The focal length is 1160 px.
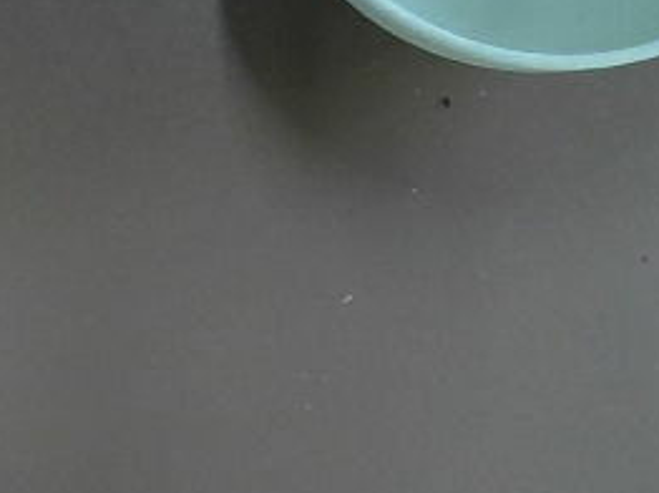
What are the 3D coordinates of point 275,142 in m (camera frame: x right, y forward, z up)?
(-0.014, 0.307, 0.028)

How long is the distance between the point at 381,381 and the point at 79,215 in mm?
90

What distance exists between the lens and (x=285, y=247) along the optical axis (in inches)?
12.04

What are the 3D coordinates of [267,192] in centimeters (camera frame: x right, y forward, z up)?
(-1.6, 30.6, 1.4)

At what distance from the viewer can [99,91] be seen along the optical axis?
302 mm

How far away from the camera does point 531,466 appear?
1.020ft

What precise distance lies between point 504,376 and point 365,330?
3.7cm

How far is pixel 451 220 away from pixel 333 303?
3.8cm

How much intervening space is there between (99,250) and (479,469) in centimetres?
11.3

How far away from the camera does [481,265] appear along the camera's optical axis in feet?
1.027

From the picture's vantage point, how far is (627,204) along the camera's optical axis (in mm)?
320

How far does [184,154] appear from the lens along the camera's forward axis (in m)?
0.304

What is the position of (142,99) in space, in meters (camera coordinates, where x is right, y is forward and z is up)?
(-0.049, 0.303, 0.039)

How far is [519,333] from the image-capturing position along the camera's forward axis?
31.3 cm

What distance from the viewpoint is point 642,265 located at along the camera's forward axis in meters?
0.319

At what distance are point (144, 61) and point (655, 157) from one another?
0.137m

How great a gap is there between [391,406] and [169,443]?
58mm

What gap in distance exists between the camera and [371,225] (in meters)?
0.309
